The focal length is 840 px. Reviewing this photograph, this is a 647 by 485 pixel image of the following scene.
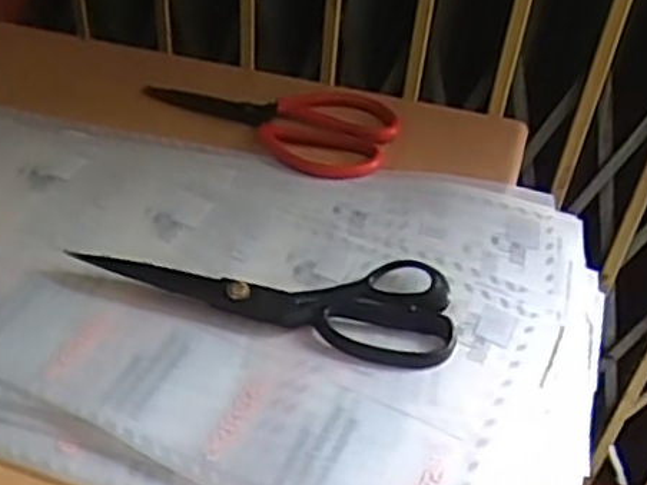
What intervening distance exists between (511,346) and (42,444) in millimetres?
286

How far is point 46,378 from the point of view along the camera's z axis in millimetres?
469

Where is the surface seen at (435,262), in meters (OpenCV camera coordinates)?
(0.074, 0.014, 0.570)

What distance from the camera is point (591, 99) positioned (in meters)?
0.931

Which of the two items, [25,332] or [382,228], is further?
[382,228]

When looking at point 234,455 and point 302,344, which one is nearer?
point 234,455

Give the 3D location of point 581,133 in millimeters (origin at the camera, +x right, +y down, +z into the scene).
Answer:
(280, -117, 963)

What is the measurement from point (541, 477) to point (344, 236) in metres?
0.205

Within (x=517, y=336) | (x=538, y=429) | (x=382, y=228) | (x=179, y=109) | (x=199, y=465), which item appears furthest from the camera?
(x=179, y=109)

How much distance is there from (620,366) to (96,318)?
32.97 inches

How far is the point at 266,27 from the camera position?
37.49 inches

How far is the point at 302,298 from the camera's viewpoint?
1.720 ft

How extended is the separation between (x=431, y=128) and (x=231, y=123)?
16.3 cm

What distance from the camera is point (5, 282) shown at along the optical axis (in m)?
0.527

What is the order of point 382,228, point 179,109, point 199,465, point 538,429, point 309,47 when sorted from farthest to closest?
point 309,47 → point 179,109 → point 382,228 → point 538,429 → point 199,465

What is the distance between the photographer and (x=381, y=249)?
57.4cm

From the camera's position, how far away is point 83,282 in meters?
0.530

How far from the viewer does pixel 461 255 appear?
0.578 m

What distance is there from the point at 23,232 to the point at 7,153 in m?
0.097

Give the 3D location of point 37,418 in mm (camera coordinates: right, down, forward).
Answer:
(-160, 99, 452)

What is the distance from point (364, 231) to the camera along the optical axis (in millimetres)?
588

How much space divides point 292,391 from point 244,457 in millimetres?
51

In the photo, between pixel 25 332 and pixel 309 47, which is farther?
pixel 309 47
